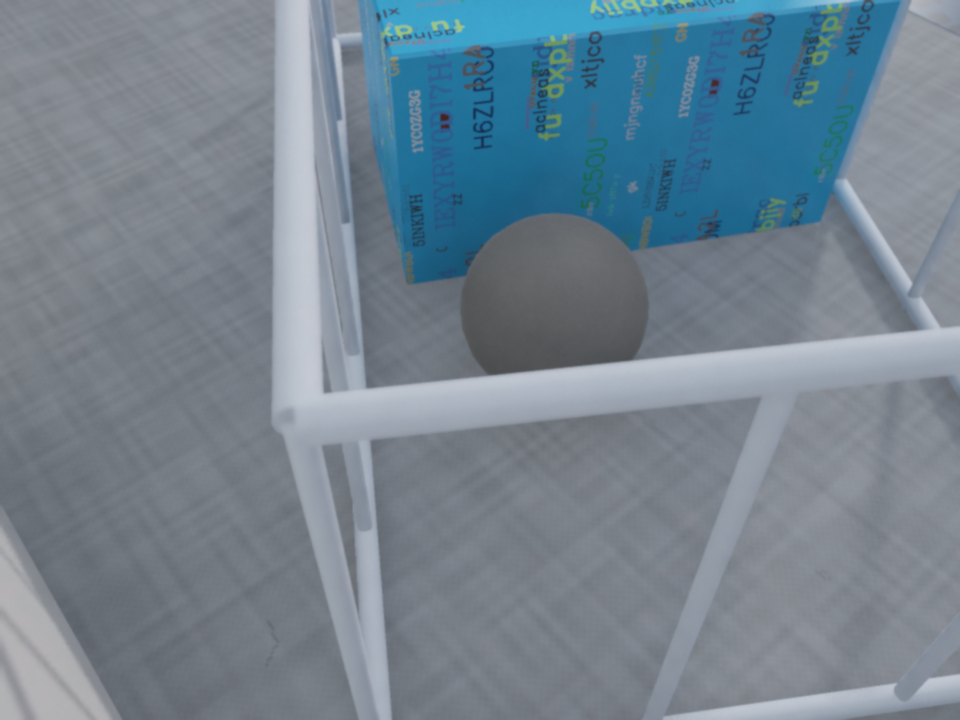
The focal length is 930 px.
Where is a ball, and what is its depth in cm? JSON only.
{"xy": [553, 298], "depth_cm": 19.1}
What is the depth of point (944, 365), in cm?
9.0
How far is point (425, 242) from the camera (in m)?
0.237
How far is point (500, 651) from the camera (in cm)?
18.1
